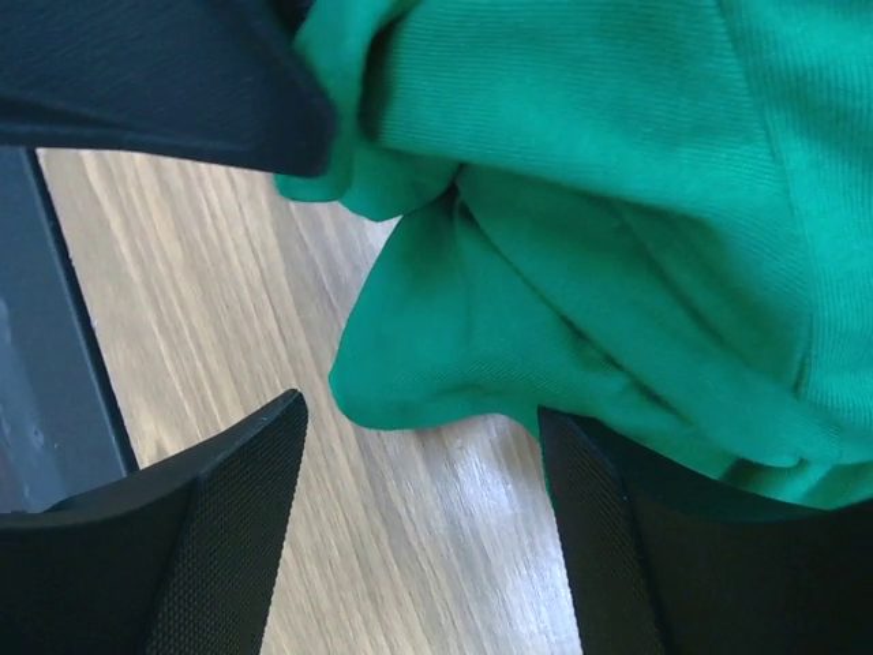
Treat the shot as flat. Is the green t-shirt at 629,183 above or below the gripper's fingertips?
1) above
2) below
1
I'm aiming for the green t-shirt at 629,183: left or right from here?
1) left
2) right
2
